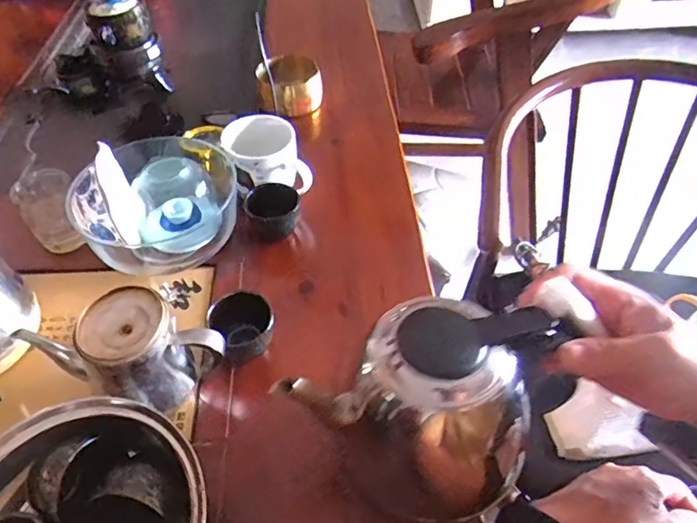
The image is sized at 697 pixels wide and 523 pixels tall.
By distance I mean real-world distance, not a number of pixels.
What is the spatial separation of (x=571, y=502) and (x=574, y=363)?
0.374ft

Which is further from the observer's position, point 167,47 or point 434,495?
point 167,47

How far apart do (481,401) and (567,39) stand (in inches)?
101.11

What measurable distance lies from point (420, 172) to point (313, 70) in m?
0.54

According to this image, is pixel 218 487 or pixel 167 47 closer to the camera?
pixel 218 487

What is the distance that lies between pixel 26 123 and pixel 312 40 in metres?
0.48

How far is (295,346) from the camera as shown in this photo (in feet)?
1.64

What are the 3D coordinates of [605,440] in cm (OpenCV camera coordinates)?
(30.7, 21.6, 64.7)

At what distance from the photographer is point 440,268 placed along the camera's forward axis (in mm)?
1077

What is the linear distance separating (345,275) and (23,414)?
36.1 cm

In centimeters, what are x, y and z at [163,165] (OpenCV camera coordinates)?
(-19.8, -10.2, 53.3)

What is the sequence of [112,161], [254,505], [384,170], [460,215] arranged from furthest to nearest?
[460,215] > [384,170] > [112,161] > [254,505]

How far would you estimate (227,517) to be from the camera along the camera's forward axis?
15.49 inches

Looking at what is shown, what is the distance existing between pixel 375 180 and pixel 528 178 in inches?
12.67

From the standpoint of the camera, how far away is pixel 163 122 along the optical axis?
2.710 feet

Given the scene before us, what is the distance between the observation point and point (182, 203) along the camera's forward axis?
0.57 m

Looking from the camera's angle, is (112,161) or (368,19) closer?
(112,161)

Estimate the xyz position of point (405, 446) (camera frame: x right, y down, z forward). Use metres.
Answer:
(0.037, 0.124, 0.348)

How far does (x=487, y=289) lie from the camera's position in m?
0.94

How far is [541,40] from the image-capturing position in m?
1.42

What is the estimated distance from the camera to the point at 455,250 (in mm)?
1090

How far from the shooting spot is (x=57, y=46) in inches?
35.79

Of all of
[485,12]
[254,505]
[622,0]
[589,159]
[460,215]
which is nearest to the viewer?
[254,505]
